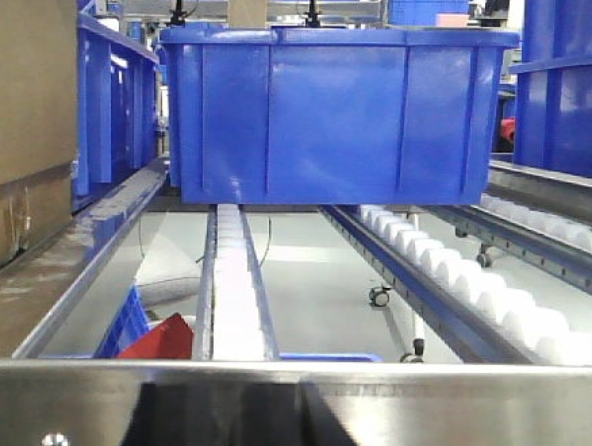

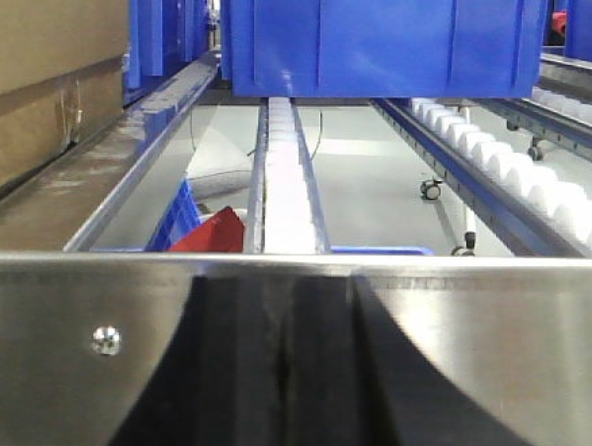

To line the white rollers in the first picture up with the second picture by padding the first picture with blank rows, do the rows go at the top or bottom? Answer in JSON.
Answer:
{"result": "bottom"}
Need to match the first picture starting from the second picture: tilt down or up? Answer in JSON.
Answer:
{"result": "up"}
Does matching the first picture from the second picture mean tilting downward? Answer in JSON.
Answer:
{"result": "no"}
